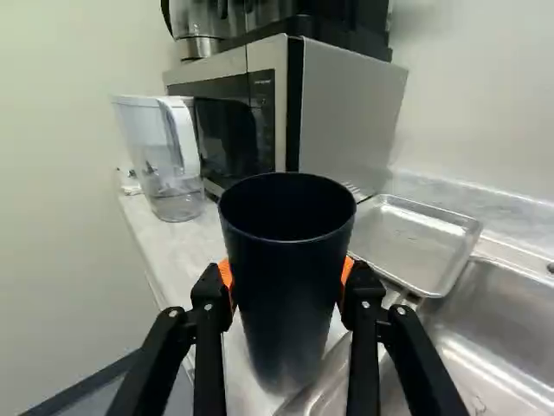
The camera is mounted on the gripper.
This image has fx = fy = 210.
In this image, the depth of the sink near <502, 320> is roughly 38.0 centimeters.
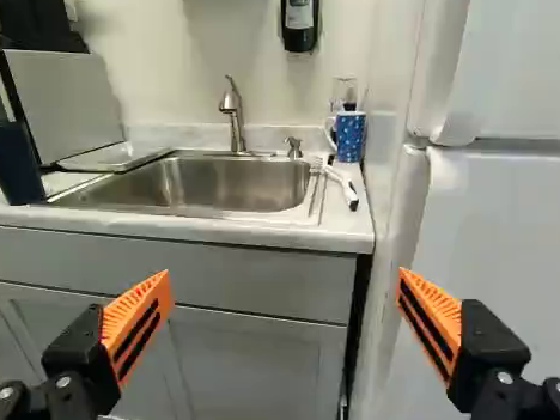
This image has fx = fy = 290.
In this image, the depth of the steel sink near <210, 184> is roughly 100.6 centimeters.
